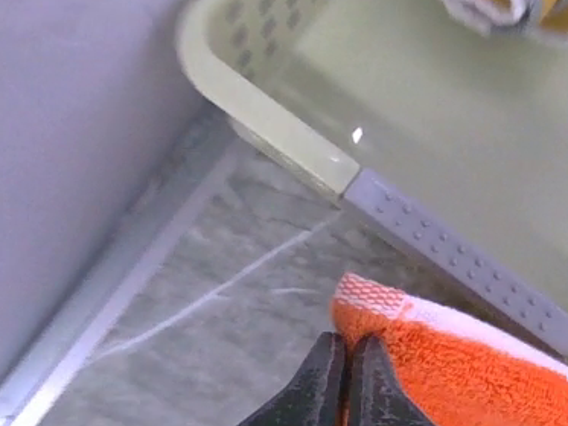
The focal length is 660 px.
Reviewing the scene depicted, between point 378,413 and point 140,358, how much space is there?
17.9 centimetres

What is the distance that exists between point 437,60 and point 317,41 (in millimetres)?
51

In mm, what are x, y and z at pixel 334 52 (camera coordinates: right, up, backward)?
(22, 67, -281)

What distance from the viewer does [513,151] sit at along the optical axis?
272 mm

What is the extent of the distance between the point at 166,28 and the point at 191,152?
0.08 m

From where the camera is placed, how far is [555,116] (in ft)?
0.90

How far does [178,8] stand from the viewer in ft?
0.66

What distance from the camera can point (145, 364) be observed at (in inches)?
10.10

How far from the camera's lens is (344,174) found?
18.7 centimetres

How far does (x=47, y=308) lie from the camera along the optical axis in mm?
267

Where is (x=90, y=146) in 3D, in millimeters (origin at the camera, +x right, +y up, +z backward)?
(-57, 19, -210)

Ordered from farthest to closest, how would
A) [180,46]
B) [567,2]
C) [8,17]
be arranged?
1. [567,2]
2. [180,46]
3. [8,17]

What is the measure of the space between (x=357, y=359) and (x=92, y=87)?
0.360ft

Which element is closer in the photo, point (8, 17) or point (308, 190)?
point (8, 17)

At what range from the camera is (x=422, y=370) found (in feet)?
0.50

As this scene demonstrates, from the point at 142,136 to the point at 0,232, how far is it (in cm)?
6.2

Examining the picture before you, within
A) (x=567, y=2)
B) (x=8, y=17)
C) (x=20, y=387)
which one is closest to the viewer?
(x=8, y=17)

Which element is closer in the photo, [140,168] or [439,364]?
[439,364]

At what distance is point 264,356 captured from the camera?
10.12 inches

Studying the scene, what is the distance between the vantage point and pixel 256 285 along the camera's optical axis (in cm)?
26.3

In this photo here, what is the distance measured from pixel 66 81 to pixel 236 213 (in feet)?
0.35

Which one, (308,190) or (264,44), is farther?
(308,190)

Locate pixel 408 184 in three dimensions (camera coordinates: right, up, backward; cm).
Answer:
(5.2, 1.1, -26.9)
